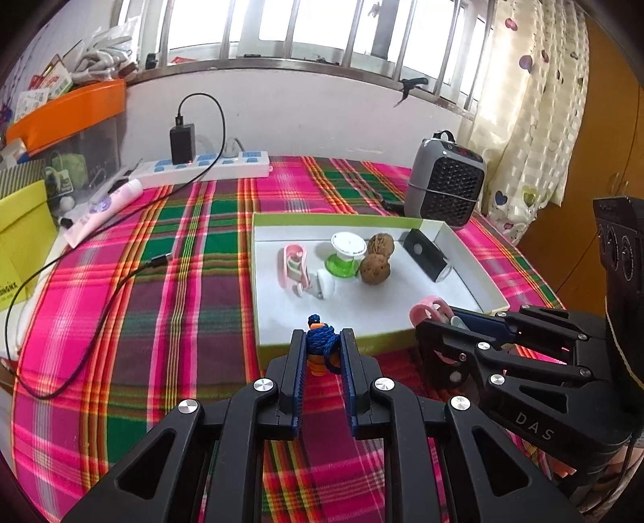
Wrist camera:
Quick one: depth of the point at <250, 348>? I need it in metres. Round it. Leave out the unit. 0.17
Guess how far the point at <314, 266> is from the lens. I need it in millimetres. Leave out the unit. 244
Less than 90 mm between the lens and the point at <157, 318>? No.
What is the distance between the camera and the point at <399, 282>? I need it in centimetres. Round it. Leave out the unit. 25
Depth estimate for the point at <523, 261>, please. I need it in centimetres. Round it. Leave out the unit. 35
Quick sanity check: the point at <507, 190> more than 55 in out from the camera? No.
